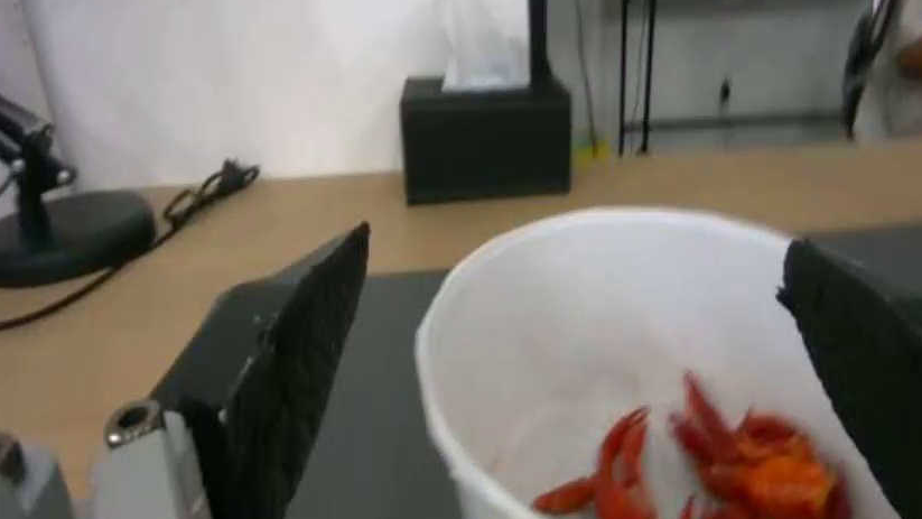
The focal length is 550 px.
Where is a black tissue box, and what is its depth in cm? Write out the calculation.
Pixel: (475, 146)
Edges: (402, 142), (571, 134)
Size in the image = √((571 − 402)² + (142 − 134)²) = 169 px
Physical size ≈ 20.0 cm
Depth = focal length × physical size ÷ size in the image = 550 × 20.0 ÷ 169 = 65.1 cm
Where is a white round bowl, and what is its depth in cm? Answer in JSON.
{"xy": [573, 322], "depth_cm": 35.2}
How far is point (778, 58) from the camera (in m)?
3.100
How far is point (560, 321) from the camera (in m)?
0.350
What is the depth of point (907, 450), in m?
0.088
